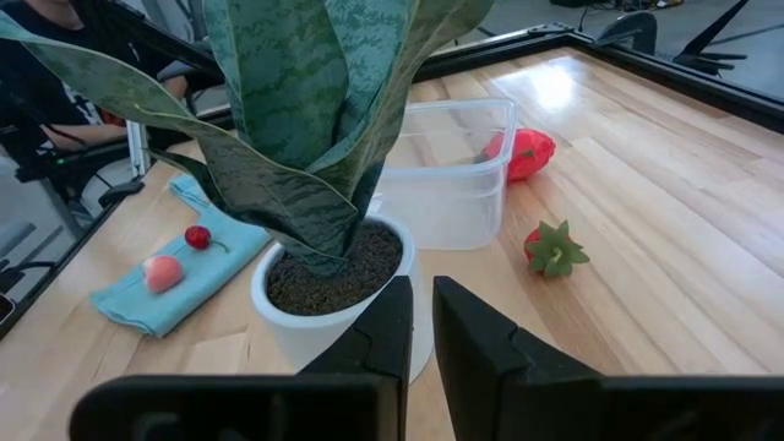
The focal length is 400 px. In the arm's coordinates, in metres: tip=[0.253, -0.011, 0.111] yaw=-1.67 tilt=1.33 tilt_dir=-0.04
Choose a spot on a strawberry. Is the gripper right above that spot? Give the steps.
Strawberry: at (559, 249)
Spot straight below the gripper: below the image
Error right in the image ≈ 0.083 m
Error up in the image ≈ 0.132 m
Image right, in the arm's axes = (cos(yaw), sin(yaw)) = (cos(-1.67), sin(-1.67)) = (-0.099, -0.995)
Image up, in the arm's axes = (-sin(yaw), cos(yaw)) = (0.995, -0.099)
Move = error right × image right + error up × image up = 0.083 × (-0.099, -0.995) + 0.132 × (0.995, -0.099) = (0.123, -0.096) m
Target = tip + move = (0.253, -0.011) + (0.123, -0.096) = (0.376, -0.107) m
Distance to move = √(0.123² + (-0.096)²) = 0.156 m
Lined up (within 0.02 m)? 0.156 ≥ 0.02, so no
